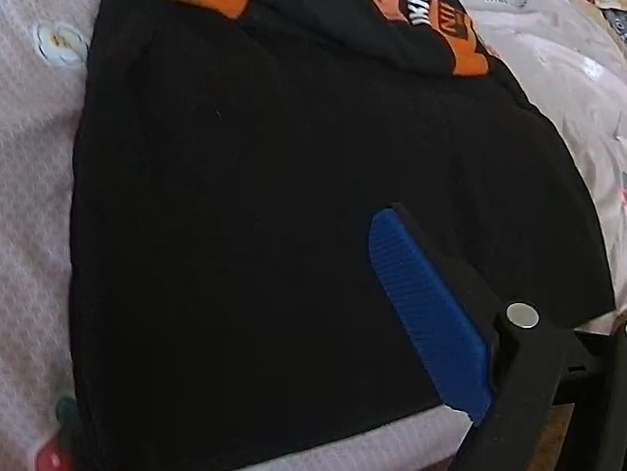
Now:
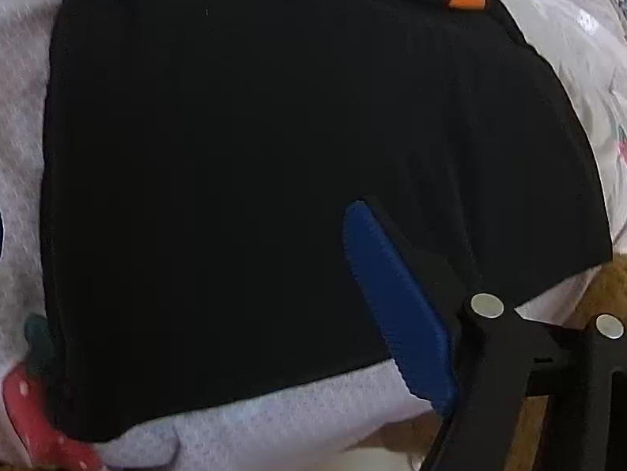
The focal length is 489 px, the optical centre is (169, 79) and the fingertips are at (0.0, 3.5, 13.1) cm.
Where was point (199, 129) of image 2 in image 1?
[212, 227]
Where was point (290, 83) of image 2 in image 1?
[297, 177]
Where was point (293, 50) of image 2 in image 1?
[300, 144]
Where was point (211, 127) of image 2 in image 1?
[223, 224]
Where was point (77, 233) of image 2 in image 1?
[103, 329]
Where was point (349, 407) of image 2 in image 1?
[353, 466]
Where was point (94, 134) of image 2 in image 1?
[116, 240]
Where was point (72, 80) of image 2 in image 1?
[95, 185]
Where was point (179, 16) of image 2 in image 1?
[193, 117]
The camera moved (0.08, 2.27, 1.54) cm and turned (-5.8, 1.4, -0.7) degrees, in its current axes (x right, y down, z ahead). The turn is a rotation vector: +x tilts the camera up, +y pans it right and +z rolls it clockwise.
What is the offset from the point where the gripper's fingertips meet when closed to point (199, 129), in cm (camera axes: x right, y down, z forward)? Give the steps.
Match in image 1: (212, 227)
Lens distortion: too large to triangulate
Depth by eye ≈ 17.9 cm
Right of the camera = (x - centre x) * depth / focal length = (199 - 169) * 17.9 / 489 = 1.1 cm
Down from the camera = (y - centre y) * depth / focal length = (129 - 79) * 17.9 / 489 = 1.8 cm
From the fingertips = (right, down, depth) - fingertips = (1.1, 1.8, 17.9) - (0.0, 3.5, 13.1) = (1.1, -1.7, 4.8) cm
Between the fingers? no
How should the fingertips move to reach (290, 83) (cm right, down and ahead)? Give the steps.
Match in image 1: (297, 177)
Lens distortion: too large to triangulate
Depth by eye ≈ 21.1 cm
Right of the camera = (x - centre x) * depth / focal length = (290 - 169) * 21.1 / 489 = 5.2 cm
Down from the camera = (y - centre y) * depth / focal length = (83 - 79) * 21.1 / 489 = 0.2 cm
From the fingertips = (right, down, depth) - fingertips = (5.2, 0.2, 21.1) - (0.0, 3.5, 13.1) = (5.2, -3.3, 8.0) cm
Between the fingers? no
